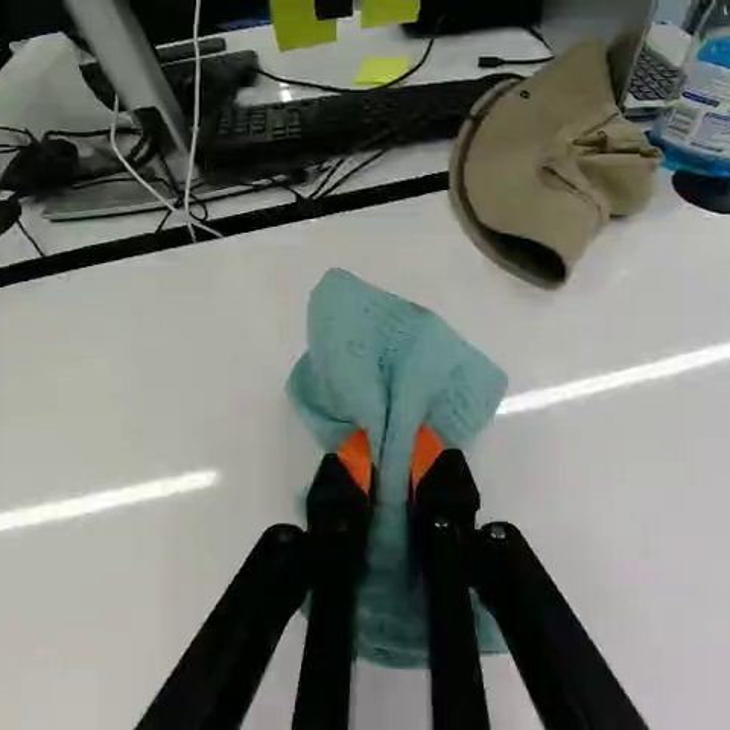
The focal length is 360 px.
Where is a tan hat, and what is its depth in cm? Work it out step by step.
Position in the image: (548, 163)
Opposite edges: (461, 219), (638, 127)
Span in pixels = √((638 - 461)² + (219 - 127)²) = 199 px
Physical span ≈ 21.8 cm
Distance from the camera = focal length × physical span / span in pixels = 360 × 21.8 / 199 = 39.4 cm
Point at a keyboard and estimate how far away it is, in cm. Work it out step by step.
Position in the image: (263, 140)
Opposite edges: (199, 147), (466, 115)
Span in pixels = √((466 - 199)² + (147 - 115)²) = 269 px
Physical span ≈ 31.5 cm
Distance from the camera = focal length × physical span / span in pixels = 360 × 31.5 / 269 = 42.2 cm
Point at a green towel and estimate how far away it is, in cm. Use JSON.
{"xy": [385, 368], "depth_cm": 15.7}
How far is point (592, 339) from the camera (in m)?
0.299
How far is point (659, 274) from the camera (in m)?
0.331
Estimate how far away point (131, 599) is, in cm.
21.8
